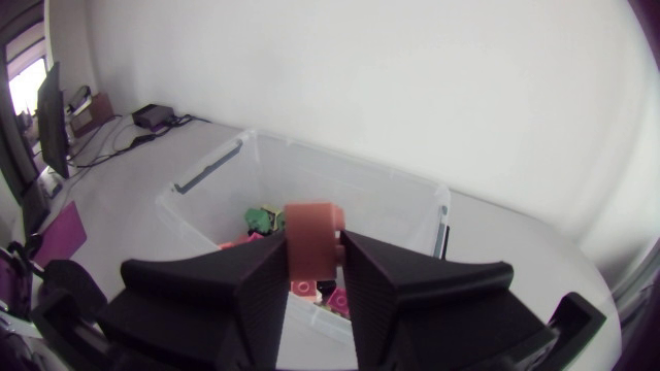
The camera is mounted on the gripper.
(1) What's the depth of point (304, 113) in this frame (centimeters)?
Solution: Roughly 58.1 cm.
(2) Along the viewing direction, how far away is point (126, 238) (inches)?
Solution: About 14.0 in from the camera.
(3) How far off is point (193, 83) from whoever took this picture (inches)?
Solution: 28.0 in from the camera.
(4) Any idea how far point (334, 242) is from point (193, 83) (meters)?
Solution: ~0.846 m
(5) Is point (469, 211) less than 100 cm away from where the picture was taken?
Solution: yep
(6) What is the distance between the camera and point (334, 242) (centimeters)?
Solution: Roughly 9.5 cm.
